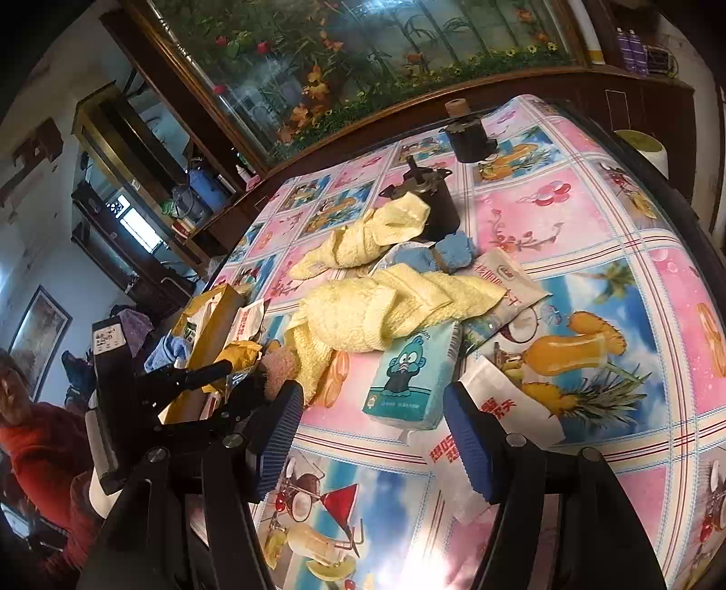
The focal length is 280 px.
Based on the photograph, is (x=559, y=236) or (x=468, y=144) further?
(x=468, y=144)

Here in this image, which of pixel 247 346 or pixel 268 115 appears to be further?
pixel 268 115

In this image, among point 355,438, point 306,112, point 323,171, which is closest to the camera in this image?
point 355,438

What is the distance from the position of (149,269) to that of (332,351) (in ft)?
13.395

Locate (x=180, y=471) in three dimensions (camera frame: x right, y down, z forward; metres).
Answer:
(-0.058, 0.049, 0.060)

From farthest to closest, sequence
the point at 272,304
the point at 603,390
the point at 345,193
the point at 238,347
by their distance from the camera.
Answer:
the point at 345,193 → the point at 272,304 → the point at 238,347 → the point at 603,390

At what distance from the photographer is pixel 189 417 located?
28.2 centimetres

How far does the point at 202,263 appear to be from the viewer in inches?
85.85

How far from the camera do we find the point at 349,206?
1.449 ft

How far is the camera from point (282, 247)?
482mm

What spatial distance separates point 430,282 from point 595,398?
0.135 m

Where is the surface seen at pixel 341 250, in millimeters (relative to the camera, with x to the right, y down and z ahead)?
(-30, -66, 294)

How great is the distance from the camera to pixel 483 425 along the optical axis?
0.083 m

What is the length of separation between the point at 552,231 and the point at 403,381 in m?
0.186

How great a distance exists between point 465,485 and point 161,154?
9.107ft

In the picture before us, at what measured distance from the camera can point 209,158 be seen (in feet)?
4.471

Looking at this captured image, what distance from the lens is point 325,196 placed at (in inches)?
21.28

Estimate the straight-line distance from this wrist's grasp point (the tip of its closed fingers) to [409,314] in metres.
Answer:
0.066

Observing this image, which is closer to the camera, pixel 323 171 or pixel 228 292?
pixel 228 292

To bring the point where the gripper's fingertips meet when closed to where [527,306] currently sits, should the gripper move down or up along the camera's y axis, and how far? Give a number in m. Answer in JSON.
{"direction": "up", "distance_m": 0.041}

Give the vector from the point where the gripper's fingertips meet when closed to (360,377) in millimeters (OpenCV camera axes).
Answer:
(-9, 16, 93)

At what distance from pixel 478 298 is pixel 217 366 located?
9.92 inches

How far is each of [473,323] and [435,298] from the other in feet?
0.115

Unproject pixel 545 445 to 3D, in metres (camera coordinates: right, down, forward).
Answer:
(0.097, 0.074, 0.119)

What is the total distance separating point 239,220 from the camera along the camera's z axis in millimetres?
1568

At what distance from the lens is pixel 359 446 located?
0.183 meters

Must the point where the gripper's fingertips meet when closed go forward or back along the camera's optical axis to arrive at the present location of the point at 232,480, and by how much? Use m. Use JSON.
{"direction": "back", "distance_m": 0.072}
